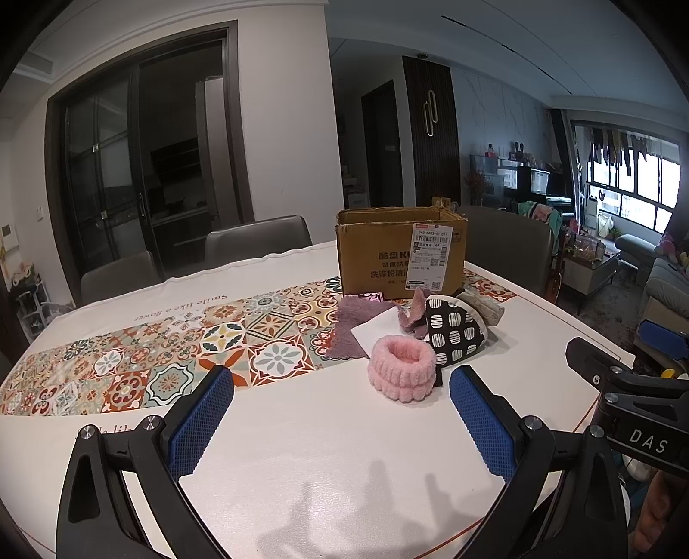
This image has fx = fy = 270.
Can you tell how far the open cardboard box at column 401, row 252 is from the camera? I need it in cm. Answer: ~44.8 cm
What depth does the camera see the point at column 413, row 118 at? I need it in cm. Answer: ~228.2 cm
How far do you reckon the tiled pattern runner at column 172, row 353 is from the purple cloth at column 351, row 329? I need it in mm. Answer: ~317 mm
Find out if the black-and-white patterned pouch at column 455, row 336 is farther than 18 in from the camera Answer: no
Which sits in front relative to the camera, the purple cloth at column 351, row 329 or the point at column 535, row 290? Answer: the purple cloth at column 351, row 329
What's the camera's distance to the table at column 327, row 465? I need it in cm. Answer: ~21.7 cm
